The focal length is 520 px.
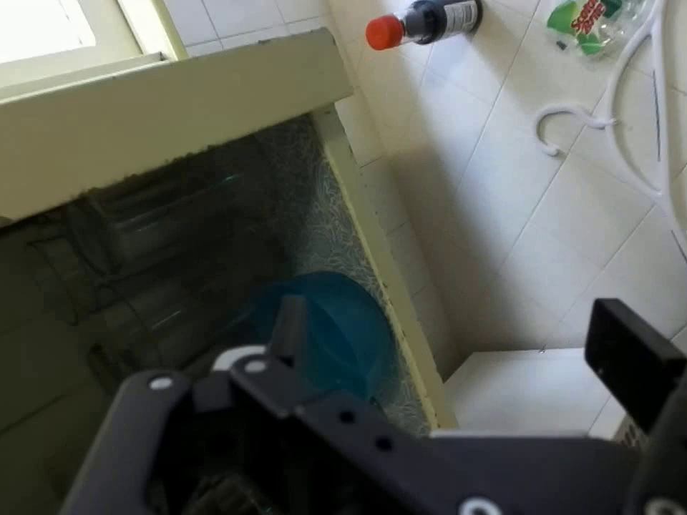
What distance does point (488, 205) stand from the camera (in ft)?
2.36

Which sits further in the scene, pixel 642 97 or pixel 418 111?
pixel 418 111

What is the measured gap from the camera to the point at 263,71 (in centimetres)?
30.2

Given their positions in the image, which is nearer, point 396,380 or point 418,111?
point 396,380

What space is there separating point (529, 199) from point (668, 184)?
0.529ft

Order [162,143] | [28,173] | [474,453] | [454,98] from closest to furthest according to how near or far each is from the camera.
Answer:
1. [474,453]
2. [28,173]
3. [162,143]
4. [454,98]

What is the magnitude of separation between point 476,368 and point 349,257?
0.48 meters

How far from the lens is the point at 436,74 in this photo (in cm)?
68.4

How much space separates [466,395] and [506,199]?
10.76 inches

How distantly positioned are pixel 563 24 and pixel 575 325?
15.19 inches

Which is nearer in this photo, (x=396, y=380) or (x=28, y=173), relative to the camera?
(x=28, y=173)

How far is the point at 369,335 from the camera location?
1.218ft

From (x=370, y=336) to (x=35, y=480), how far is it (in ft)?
1.18

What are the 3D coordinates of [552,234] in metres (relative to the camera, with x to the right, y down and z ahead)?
(0.268, -0.029, 0.674)

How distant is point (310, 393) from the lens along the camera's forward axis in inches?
3.93

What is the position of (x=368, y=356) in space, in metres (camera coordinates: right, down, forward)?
(0.017, 0.069, 0.364)

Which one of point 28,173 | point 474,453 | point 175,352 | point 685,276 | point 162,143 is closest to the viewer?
point 474,453

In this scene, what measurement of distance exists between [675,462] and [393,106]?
72.0cm

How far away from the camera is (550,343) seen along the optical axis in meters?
0.75

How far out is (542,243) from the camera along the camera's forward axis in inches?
27.17

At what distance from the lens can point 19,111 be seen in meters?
0.22

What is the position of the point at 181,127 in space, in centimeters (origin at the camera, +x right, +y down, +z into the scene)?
(-8.2, -6.6, 26.6)

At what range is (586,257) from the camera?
2.149ft
